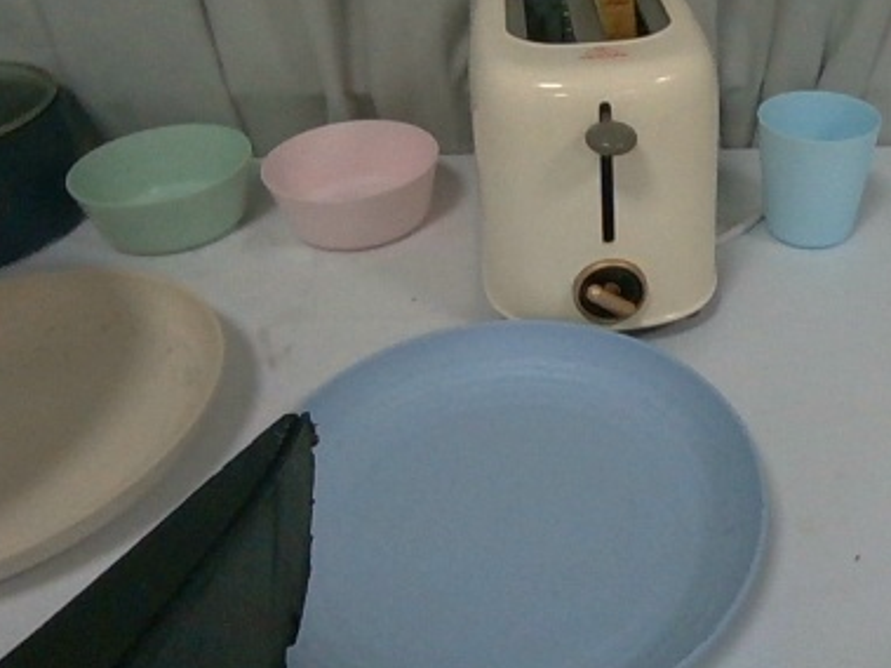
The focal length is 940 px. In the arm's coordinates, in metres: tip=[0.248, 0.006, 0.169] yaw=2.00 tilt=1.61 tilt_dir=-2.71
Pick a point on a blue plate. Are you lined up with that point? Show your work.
Blue plate: at (541, 509)
Going straight down, the gripper lands: below the picture
Offset right in the picture ≈ -0.034 m
Offset up in the picture ≈ 0.230 m
Picture right, in the arm's axes = (cos(yaw), sin(yaw)) = (cos(2.00), sin(2.00)) = (-0.416, 0.909)
Picture up, in the arm's axes = (-sin(yaw), cos(yaw)) = (-0.909, -0.416)
Move = offset right × picture right + offset up × picture up = -0.034 × (-0.416, 0.909) + 0.230 × (-0.909, -0.416) = (-0.195, -0.127) m
Target = tip + move = (0.248, 0.006) + (-0.195, -0.127) = (0.053, -0.121) m
Length of the move = √((-0.195)² + (-0.127)²) = 0.233 m
Lined up (within 0.02 m)? 0.233 ≥ 0.02, so no
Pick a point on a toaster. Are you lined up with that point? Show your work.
Toaster: at (593, 128)
Going straight down, the gripper lands: below the picture
Offset right in the picture ≈ -0.008 m
Offset up in the picture ≈ 0.334 m
Picture right, in the arm's axes = (cos(yaw), sin(yaw)) = (cos(2.00), sin(2.00)) = (-0.416, 0.909)
Picture up, in the arm's axes = (-sin(yaw), cos(yaw)) = (-0.909, -0.416)
Move = offset right × picture right + offset up × picture up = -0.008 × (-0.416, 0.909) + 0.334 × (-0.909, -0.416) = (-0.300, -0.146) m
Target = tip + move = (0.248, 0.006) + (-0.300, -0.146) = (-0.052, -0.140) m
Length of the move = √((-0.300)² + (-0.146)²) = 0.334 m
Lined up (within 0.02 m)? 0.334 ≥ 0.02, so no
